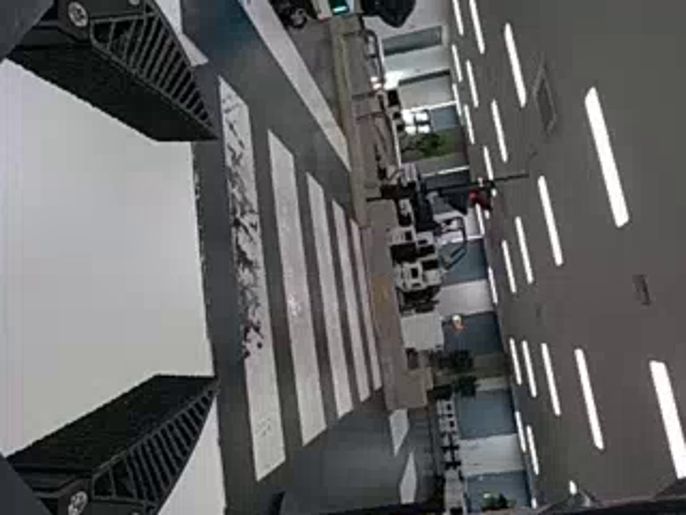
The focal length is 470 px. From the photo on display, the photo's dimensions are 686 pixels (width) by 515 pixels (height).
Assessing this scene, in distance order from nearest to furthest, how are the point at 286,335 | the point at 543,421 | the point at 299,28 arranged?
the point at 286,335, the point at 299,28, the point at 543,421

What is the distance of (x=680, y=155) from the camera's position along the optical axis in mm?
2789

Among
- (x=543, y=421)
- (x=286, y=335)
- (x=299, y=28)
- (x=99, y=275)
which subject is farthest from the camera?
(x=543, y=421)

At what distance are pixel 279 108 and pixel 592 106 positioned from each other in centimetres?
277.6

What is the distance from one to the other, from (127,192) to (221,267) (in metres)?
1.887

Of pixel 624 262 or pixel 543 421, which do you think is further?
pixel 543 421

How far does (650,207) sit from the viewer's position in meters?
3.308

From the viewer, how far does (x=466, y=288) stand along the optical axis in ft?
47.706

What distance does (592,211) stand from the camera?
14.902ft

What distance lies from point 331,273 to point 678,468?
3380 mm

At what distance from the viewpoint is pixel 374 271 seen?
23.545 ft

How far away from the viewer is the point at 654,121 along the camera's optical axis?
119.79 inches

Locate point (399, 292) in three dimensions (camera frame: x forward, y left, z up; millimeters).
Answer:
(9668, -1198, -737)

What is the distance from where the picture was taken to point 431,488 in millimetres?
10496

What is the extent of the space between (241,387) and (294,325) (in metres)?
0.988

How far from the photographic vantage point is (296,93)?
4551 millimetres

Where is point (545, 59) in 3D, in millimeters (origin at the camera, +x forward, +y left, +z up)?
(5226, -2367, 2323)

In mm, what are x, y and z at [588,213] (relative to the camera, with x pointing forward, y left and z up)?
(4696, -2589, 465)

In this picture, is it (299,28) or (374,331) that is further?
(374,331)

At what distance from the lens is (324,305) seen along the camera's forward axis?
421.2 centimetres

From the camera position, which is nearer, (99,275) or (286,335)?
(99,275)

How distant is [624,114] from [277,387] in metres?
3.290

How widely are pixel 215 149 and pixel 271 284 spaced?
2.987 ft
